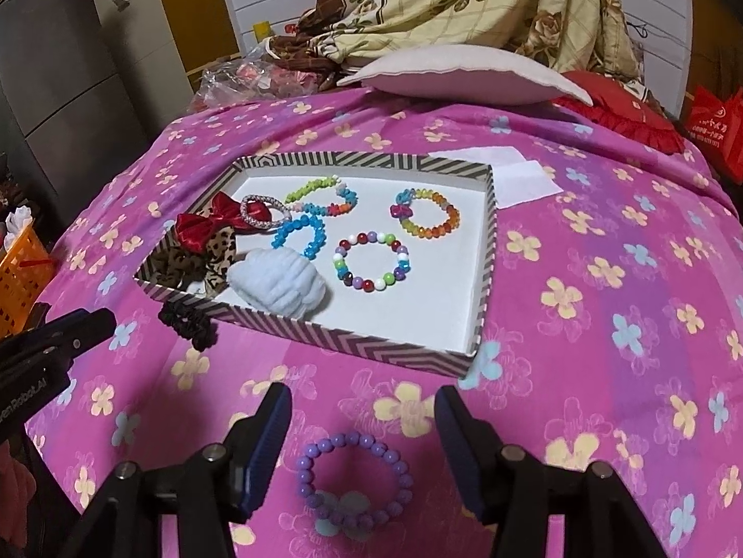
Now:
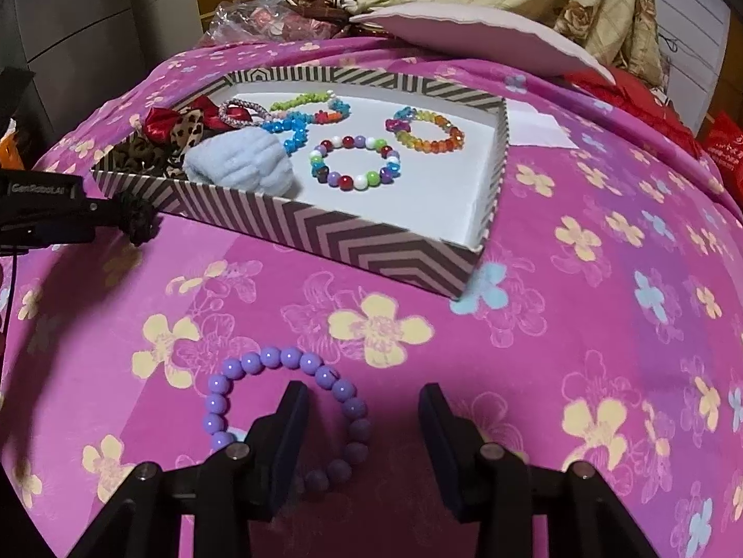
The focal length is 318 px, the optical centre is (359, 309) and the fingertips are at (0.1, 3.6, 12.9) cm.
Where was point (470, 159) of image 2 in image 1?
[466, 239]
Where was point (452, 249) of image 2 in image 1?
[455, 356]
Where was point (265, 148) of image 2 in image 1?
[300, 272]
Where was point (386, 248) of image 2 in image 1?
[408, 355]
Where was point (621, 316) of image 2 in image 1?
[598, 361]
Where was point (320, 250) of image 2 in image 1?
[359, 353]
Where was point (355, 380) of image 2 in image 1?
[398, 448]
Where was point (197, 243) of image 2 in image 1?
[256, 350]
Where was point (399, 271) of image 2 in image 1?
[419, 366]
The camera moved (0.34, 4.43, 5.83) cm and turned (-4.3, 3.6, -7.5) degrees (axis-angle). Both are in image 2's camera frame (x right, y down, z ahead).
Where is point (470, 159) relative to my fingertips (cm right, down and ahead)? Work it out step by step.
Same point in image 1: (466, 239)
Lens distortion: too large to triangulate
Depth by eye ≈ 22.0 cm
Right of the camera ≈ 8.8 cm
Down from the camera ≈ -11.8 cm
Offset = (right, down, depth) − fingertips = (8.8, -11.8, 22.0) − (0.1, 3.6, 12.9) = (8.7, -15.4, 9.1) cm
Would closing now pinch that exact spot? no
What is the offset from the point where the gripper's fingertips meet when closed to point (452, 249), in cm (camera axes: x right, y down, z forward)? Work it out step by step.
Same point in image 1: (455, 356)
Lens distortion: too large to triangulate
Depth by eye ≈ 12.3 cm
Right of the camera ≈ 3.8 cm
Down from the camera ≈ -2.4 cm
Offset = (right, down, depth) − fingertips = (3.8, -2.4, 12.3) − (0.1, 3.6, 12.9) = (3.7, -6.0, -0.6) cm
Would closing now pinch that exact spot? no
